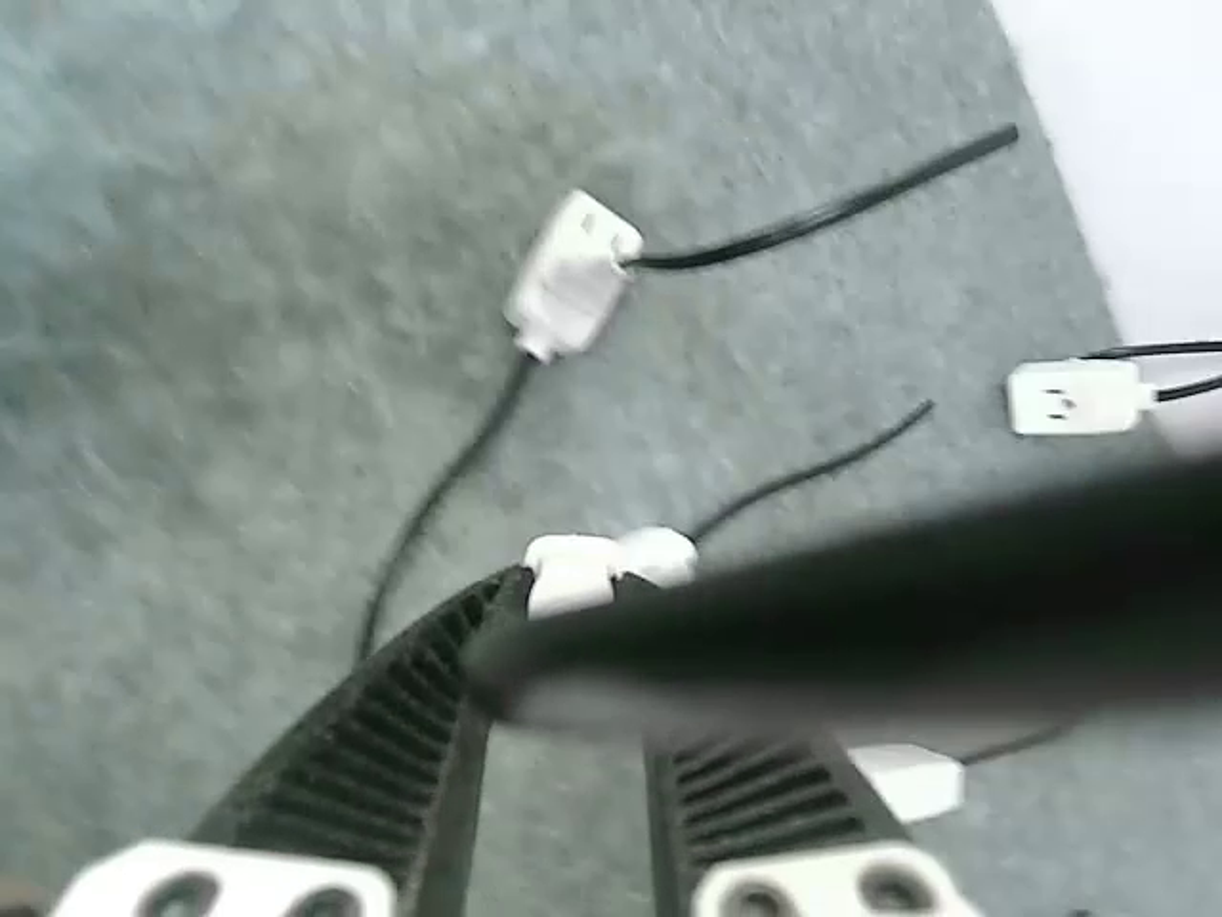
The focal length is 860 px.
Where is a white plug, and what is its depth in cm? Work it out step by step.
Location: (1062, 396)
Endpoints: (1080, 360), (1080, 434)
Size in the image = 434 - 360 = 74 px
Actual size ≈ 3.4 cm
Distance from the camera = focal length * actual size / size in the image = 860 * 3.4 / 74 = 39.5 cm
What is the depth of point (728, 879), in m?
0.076
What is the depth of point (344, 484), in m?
0.267
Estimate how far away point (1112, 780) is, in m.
0.421
